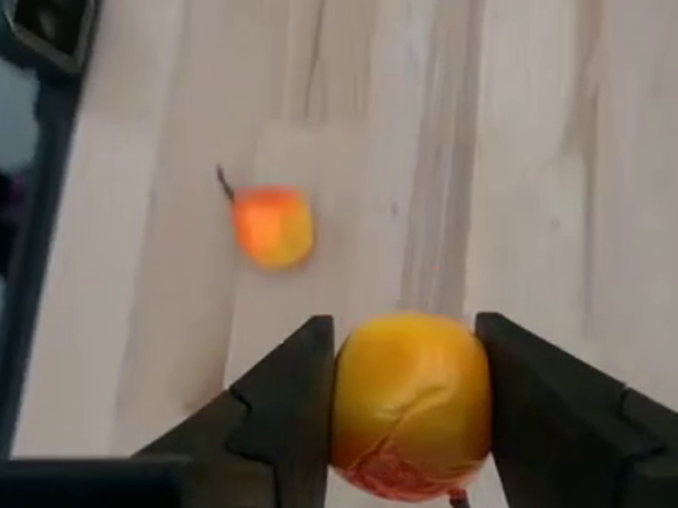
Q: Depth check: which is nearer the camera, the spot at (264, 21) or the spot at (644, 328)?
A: the spot at (644, 328)
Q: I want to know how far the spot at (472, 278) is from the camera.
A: roughly 23.0 cm
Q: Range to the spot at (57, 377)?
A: roughly 25.7 cm
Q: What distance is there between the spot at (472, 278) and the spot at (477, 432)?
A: roughly 14.4 cm
